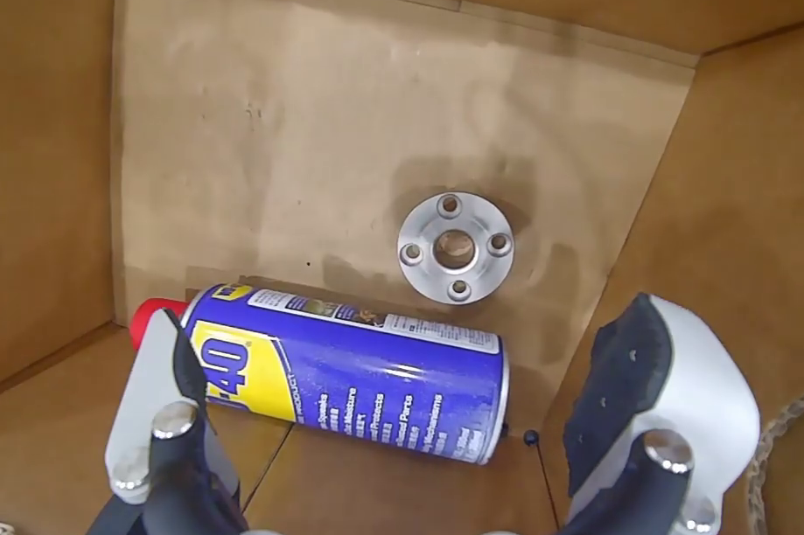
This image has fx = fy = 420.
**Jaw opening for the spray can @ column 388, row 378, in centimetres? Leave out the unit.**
6.1

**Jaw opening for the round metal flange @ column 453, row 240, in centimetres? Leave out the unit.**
5.7

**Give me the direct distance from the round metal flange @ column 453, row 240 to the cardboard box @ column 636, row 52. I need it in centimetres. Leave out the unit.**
11.9

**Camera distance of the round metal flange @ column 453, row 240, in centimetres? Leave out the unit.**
21.3

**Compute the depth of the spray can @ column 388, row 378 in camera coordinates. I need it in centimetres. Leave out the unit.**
18.8

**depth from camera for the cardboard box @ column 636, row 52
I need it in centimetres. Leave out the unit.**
17.9

